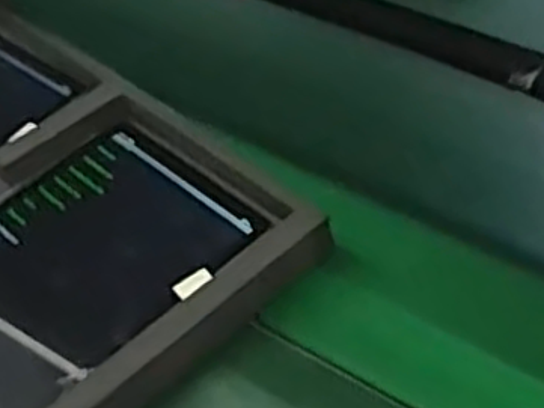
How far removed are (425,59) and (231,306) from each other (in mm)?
330

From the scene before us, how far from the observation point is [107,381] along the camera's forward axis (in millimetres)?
570

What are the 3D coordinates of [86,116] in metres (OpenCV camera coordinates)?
(-0.135, -0.063, 0.733)

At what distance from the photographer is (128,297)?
0.629m

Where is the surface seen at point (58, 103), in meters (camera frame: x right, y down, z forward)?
(-0.161, -0.076, 0.757)

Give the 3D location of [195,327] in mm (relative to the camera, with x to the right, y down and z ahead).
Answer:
(-45, 72, 586)

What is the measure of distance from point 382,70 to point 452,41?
6.3 cm

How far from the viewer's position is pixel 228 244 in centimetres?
64.1

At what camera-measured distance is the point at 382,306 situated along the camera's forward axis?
0.628m

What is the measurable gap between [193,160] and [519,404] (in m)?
0.279

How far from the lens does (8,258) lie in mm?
668

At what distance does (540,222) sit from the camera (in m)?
0.703

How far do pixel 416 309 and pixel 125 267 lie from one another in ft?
0.614

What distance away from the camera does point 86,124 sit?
0.729 metres

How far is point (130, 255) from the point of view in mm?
650

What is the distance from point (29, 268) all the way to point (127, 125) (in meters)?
0.133

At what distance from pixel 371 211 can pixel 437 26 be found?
0.764 feet

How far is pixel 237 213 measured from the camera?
66.3 cm
